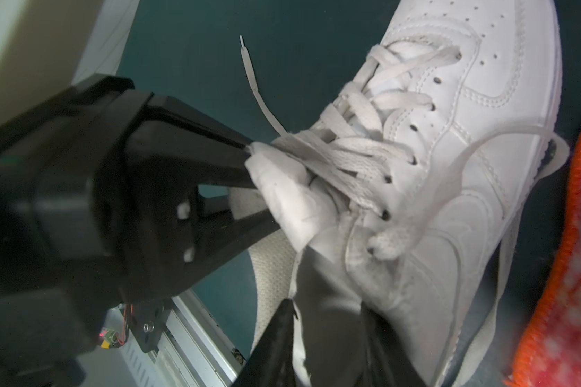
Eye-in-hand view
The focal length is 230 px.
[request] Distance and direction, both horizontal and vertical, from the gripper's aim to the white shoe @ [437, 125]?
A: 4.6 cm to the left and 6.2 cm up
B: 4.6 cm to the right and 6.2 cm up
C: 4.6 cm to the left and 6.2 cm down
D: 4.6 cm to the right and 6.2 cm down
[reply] B
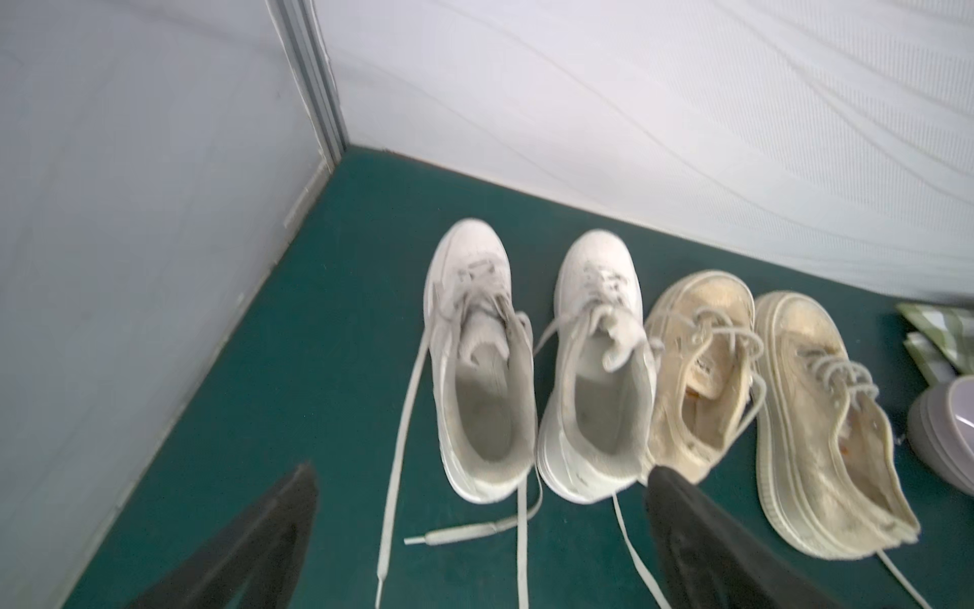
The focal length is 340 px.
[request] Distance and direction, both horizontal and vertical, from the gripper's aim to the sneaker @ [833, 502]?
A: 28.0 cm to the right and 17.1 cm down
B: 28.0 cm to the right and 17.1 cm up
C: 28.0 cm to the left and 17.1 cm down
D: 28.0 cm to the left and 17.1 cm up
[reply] A
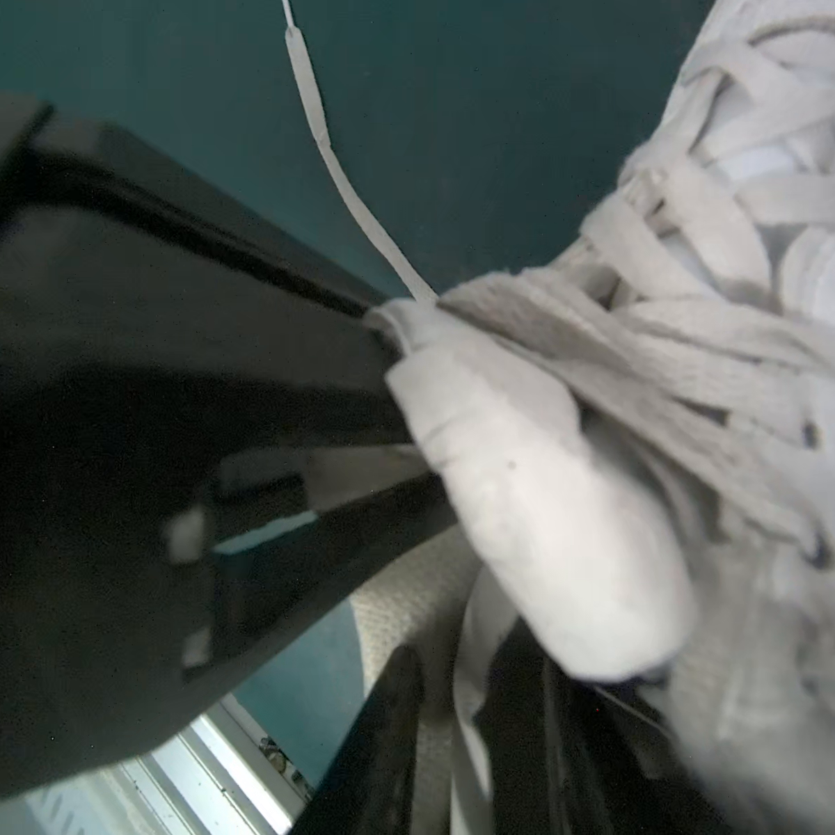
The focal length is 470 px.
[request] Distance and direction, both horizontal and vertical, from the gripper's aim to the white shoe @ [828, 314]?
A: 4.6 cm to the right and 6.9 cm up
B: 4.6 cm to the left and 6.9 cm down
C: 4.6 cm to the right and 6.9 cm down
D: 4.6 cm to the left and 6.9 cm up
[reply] A
